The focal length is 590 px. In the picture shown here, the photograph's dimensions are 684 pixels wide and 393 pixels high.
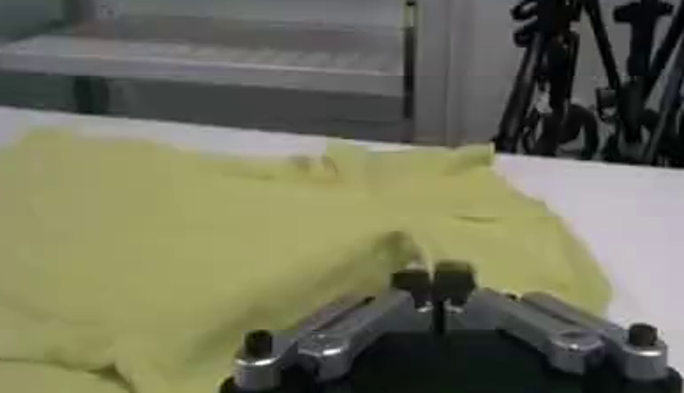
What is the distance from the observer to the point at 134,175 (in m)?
0.513

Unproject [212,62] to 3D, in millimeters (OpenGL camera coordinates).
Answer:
(-239, 251, -1116)

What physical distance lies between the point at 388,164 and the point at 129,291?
0.234 meters

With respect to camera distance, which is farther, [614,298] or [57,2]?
[57,2]

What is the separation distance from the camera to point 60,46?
1.283m

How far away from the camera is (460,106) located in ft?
4.935

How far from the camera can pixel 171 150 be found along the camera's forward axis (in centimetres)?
55.7

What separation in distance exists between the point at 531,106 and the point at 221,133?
66.4 cm

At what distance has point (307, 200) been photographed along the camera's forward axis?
46.0 centimetres

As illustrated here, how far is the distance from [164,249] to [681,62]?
962 mm

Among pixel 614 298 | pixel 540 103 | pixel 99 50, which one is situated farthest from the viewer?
pixel 99 50

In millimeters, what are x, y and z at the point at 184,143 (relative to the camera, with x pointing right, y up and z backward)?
(-148, 51, -578)

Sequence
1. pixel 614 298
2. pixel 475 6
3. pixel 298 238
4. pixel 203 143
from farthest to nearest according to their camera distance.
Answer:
pixel 475 6
pixel 203 143
pixel 298 238
pixel 614 298

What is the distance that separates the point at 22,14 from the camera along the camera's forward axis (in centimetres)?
139.1

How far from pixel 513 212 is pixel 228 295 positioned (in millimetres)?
212

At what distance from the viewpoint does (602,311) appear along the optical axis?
324 millimetres

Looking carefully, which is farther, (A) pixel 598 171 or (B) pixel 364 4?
(B) pixel 364 4

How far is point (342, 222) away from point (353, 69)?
26.18 inches

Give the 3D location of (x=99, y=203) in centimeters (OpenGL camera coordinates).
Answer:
(-18.2, -0.4, -47.0)

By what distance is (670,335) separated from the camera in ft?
0.996

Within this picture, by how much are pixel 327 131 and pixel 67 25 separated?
679mm

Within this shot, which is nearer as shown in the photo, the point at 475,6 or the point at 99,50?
the point at 99,50

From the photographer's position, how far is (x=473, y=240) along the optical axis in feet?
1.299
